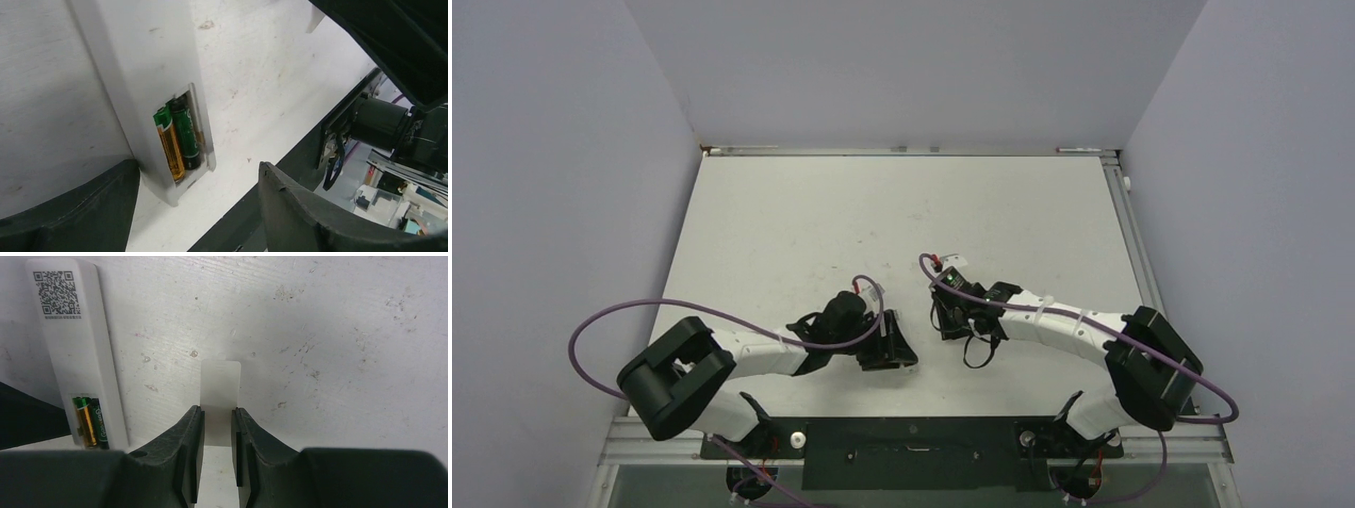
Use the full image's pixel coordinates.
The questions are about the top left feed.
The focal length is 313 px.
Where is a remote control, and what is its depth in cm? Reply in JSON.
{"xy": [127, 48], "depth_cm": 10.1}
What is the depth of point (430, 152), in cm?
33.9
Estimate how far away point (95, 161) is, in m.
0.135
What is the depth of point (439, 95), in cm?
13.5
